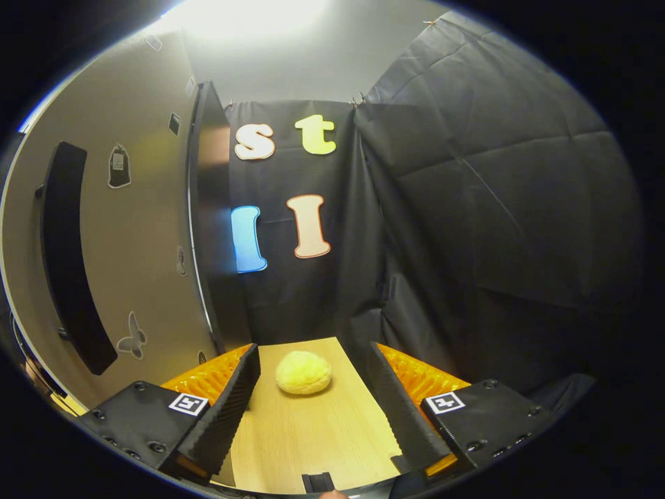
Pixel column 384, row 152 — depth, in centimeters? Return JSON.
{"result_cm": 81.9}
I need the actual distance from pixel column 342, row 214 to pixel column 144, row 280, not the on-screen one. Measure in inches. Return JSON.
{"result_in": 35.3}
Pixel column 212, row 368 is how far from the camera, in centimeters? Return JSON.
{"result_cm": 9.1}
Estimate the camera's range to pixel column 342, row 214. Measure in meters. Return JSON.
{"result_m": 1.011}
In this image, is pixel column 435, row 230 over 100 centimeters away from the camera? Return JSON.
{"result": false}
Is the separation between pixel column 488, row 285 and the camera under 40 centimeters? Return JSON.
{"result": false}
